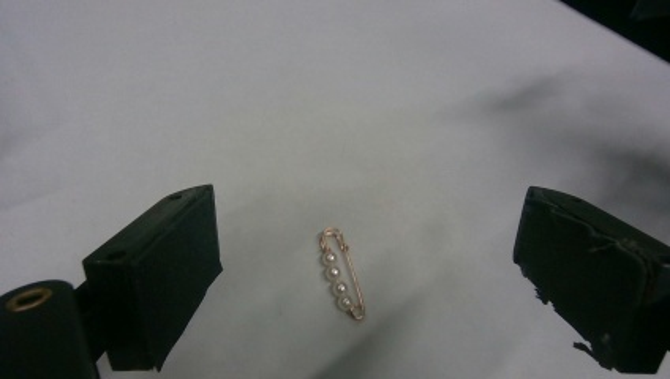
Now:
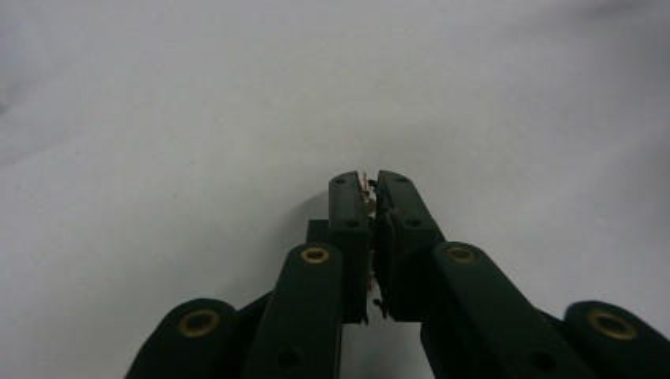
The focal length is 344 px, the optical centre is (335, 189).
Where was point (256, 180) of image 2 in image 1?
[243, 228]
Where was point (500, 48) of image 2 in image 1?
[435, 127]
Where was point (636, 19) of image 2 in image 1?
[528, 113]
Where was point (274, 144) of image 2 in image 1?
[257, 198]
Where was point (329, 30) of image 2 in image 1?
[301, 104]
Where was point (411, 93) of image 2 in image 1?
[369, 160]
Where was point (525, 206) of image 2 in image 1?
[459, 251]
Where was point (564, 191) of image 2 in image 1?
[487, 240]
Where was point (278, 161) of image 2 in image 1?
[262, 213]
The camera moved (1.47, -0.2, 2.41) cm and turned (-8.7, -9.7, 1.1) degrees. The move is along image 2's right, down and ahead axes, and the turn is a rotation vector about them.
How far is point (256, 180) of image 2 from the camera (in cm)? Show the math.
In image 1: (243, 228)
Lens distortion: small
With the camera's turn undone = (243, 228) rotated by (8.7, 9.7, -1.1) degrees = (304, 176)
Disparity in x = 304 - 256 = 48 px
Pixels from centre = 304 - 335 = -31 px
Depth = (focal length × move right - pixels from centre × move ahead) / disparity = (344 × 1.47 - (-31) × 2.41) / 48 = (505.68 - (-74.71)) / 48 = 580.39 / 48 = 12.1 cm
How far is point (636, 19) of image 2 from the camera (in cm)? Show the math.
In image 1: (528, 113)
Lens distortion: small
With the camera's turn undone = (528, 113) rotated by (8.7, 9.7, -1.1) degrees = (624, 37)
Disparity in y = 37 - 19 = 18 px
Pixels from centre = 37 - 189 = -152 px
Depth = (focal length × move down - pixels from centre × move ahead) / disparity = (344 × (-0.2) - (-152) × 2.41) / 18 = (-68.8 - (-366.32)) / 18 = 297.52 / 18 = 16.5 cm
